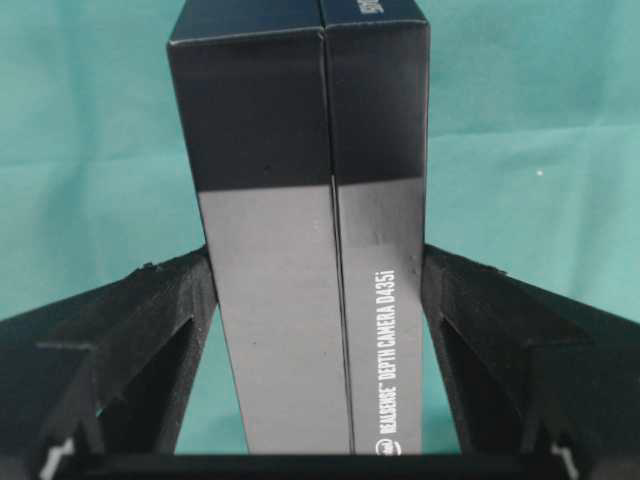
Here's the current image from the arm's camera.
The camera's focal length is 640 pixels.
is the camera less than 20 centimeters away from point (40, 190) no
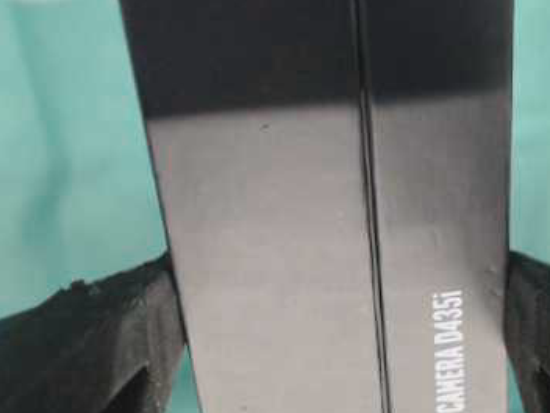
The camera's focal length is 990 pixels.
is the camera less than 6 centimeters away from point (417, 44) no
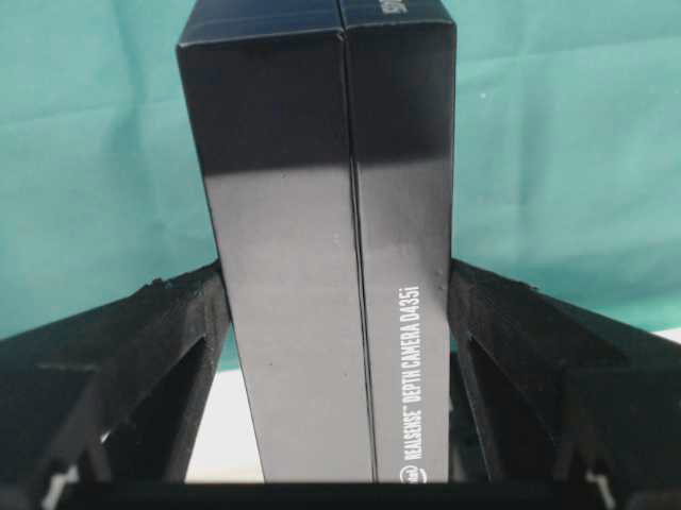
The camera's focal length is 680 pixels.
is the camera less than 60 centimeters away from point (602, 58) yes
